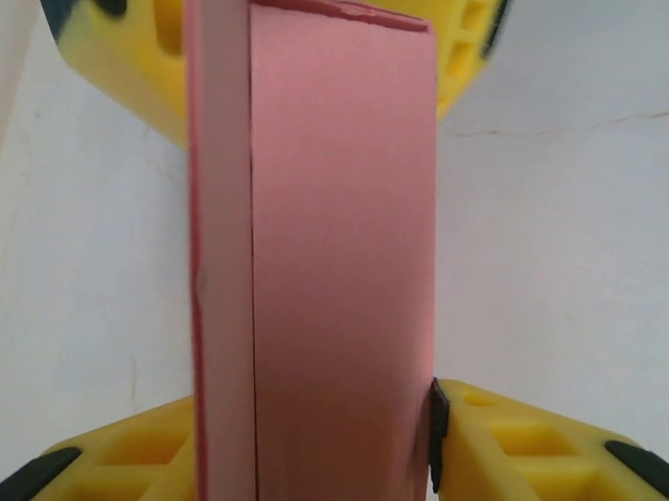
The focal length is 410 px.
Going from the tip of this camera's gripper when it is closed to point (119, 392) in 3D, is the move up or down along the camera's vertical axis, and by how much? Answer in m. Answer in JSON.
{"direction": "down", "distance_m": 0.075}

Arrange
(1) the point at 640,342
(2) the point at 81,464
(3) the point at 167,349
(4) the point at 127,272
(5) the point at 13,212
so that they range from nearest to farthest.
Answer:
(2) the point at 81,464, (1) the point at 640,342, (3) the point at 167,349, (4) the point at 127,272, (5) the point at 13,212

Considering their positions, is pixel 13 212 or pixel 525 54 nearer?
pixel 525 54

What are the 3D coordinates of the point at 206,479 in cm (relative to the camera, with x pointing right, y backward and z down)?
(-1.9, -6.1, 3.4)

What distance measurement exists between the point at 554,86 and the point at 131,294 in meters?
0.321

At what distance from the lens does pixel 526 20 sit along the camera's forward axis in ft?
0.731

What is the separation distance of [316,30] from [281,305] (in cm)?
4.9

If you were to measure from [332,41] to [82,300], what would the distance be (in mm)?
359

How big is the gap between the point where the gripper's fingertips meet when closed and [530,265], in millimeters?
149

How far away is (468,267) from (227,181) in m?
0.179

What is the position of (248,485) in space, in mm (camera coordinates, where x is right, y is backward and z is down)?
(-15, -72, 42)

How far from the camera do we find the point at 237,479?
6.9cm

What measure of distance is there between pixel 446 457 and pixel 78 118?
445mm

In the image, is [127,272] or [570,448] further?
[127,272]

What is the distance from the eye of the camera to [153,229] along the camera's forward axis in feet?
1.064

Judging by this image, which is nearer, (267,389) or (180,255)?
(267,389)

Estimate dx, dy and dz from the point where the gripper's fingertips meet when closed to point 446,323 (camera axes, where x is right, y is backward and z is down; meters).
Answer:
(0.058, -0.124, 0.004)

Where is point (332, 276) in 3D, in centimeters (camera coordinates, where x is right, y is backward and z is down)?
(0.0, -7.5, 0.5)

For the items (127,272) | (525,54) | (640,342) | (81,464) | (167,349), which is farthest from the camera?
(127,272)

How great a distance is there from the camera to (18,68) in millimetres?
453

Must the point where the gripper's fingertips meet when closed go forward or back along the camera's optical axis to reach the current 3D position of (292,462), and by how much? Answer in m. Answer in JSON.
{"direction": "back", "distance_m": 0.019}

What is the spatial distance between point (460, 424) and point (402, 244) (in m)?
0.034

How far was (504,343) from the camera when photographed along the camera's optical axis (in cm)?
20.4

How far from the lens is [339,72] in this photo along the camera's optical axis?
0.074 meters

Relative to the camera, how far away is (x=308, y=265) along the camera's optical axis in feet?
0.241

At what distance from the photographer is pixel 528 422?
7.0 centimetres

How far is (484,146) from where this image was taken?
0.730 ft
